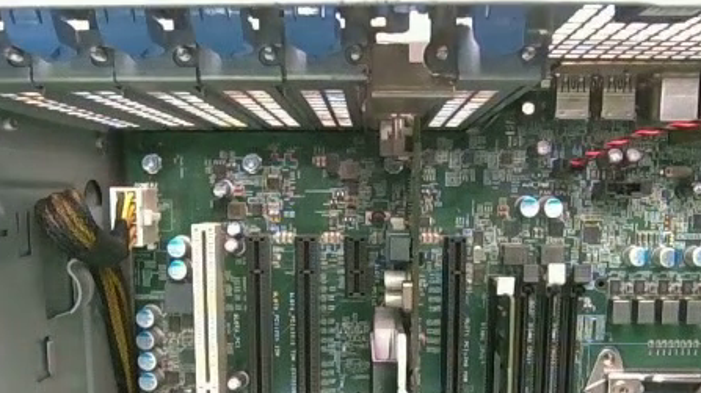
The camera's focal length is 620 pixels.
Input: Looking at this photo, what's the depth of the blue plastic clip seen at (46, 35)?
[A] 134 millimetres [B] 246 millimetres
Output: A
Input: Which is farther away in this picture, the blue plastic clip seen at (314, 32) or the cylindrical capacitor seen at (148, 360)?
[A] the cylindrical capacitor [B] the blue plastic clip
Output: A
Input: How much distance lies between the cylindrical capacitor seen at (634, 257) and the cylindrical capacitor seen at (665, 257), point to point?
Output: 13 millimetres
